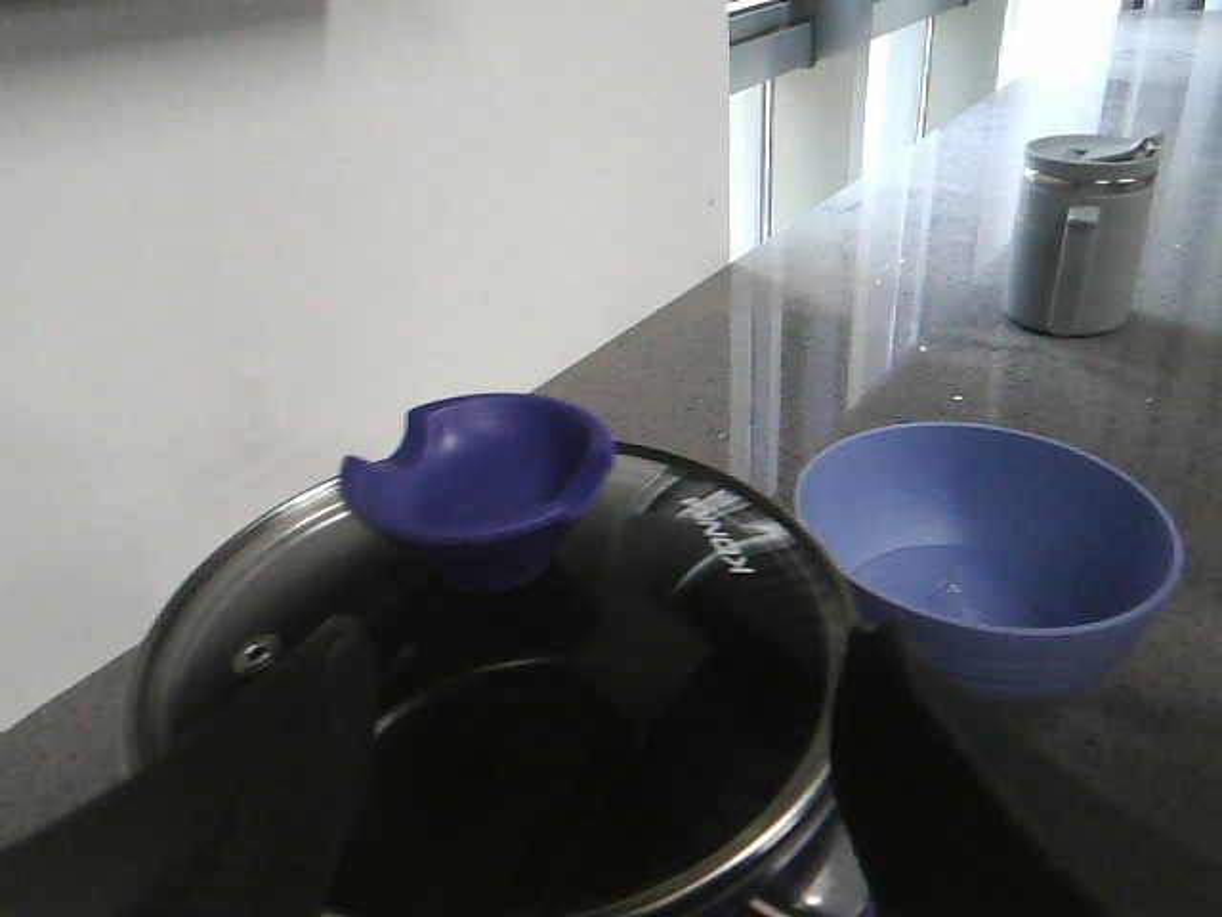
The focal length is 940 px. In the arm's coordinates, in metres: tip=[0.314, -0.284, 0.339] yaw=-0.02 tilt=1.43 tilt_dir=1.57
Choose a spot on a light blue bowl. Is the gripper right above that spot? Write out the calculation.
Light blue bowl: at (1016, 554)
Going straight down, the gripper lands: below the picture
Offset right in the picture ≈ 0.176 m
Offset up in the picture ≈ 0.270 m
Picture right, in the arm's axes = (cos(yaw), sin(yaw)) = (cos(-0.02), sin(-0.02)) = (1.000, -0.020)
Picture up, in the arm's axes = (-sin(yaw), cos(yaw)) = (0.020, 1.000)
Move = offset right × picture right + offset up × picture up = 0.176 × (1.000, -0.020) + 0.270 × (0.020, 1.000) = (0.181, 0.266) m
Target = tip + move = (0.314, -0.284) + (0.181, 0.266) = (0.495, -0.018) m
Distance to move = √(0.181² + 0.266²) = 0.322 m
Lined up (within 0.02 m)? 0.322 ≥ 0.02, so no
